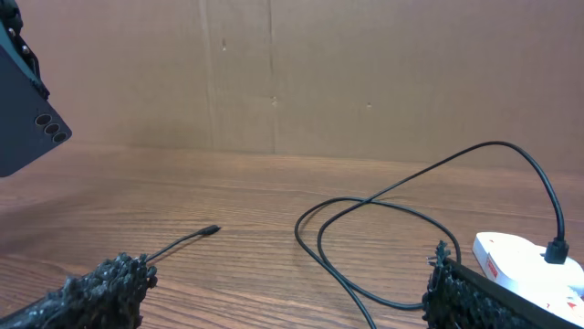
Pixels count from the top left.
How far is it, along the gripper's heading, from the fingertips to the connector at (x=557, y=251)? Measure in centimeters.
~13.4 centimeters
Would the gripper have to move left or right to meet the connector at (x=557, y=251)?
Right
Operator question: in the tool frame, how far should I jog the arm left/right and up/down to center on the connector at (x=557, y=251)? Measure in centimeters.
Right 23.6 centimeters; down 10.8 centimeters
